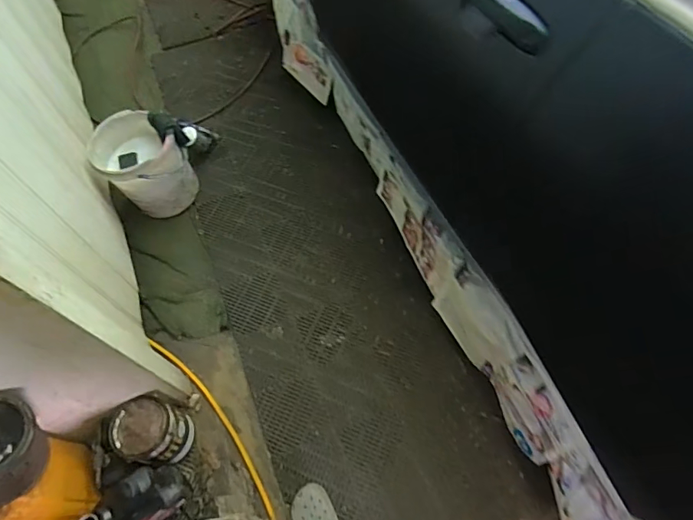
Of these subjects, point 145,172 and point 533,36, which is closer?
point 533,36

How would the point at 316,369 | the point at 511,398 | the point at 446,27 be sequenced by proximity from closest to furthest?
the point at 446,27, the point at 511,398, the point at 316,369

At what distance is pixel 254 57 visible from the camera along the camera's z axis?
2.143 metres

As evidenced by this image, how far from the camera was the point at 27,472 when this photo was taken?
0.947m

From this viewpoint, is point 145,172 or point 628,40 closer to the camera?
point 628,40

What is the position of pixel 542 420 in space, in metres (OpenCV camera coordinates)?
(0.468, 0.384, 1.090)

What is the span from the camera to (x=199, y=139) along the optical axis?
1912 mm

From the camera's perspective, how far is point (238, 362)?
4.981 feet

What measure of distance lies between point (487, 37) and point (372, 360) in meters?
1.006

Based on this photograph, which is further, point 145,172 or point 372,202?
point 372,202

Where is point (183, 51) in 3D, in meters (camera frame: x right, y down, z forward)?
(-0.780, -0.997, 2.185)

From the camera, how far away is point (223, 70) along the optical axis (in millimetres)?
2120

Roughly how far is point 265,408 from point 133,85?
1.597 meters

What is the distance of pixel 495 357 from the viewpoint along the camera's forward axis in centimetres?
123.2

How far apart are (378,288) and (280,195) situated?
0.566 meters

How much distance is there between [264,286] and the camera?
64.14 inches

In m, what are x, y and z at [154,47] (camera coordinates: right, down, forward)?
(-0.922, -1.021, 2.190)

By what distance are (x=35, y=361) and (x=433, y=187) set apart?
1.036m

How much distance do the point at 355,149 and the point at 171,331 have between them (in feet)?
3.264

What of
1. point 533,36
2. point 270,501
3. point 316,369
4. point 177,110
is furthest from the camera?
point 177,110

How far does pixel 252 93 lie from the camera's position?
205.1cm

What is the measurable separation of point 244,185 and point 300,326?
657 mm

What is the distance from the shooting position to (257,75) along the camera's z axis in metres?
2.103
